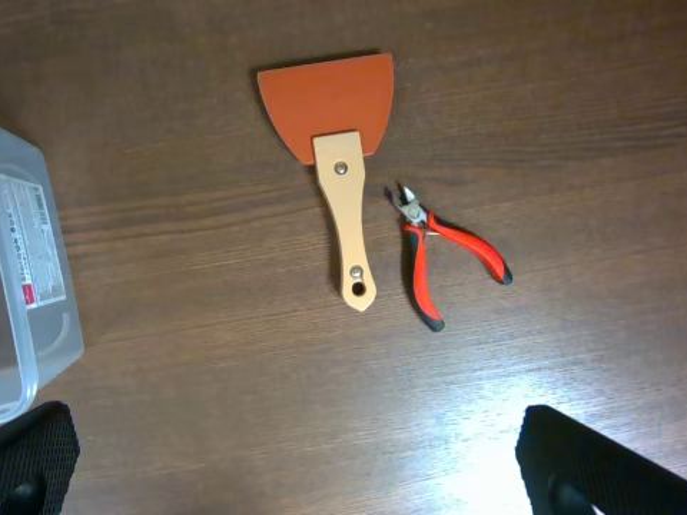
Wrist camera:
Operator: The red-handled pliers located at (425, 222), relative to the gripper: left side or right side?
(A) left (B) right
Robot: B
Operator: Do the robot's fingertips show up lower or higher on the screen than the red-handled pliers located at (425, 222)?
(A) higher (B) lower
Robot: B
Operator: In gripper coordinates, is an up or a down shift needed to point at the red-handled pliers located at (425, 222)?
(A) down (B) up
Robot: A
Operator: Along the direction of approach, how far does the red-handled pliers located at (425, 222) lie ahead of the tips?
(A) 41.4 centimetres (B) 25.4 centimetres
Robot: B
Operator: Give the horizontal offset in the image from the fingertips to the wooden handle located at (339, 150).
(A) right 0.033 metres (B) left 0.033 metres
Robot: A
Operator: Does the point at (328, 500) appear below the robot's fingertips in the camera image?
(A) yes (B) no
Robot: A
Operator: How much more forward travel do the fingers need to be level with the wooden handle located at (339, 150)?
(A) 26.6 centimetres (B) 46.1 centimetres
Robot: A
